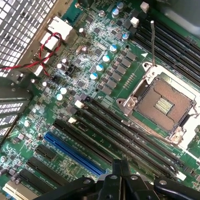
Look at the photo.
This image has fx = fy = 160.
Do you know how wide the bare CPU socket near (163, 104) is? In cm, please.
about 5.8 cm

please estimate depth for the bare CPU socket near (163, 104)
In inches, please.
about 8.1 in

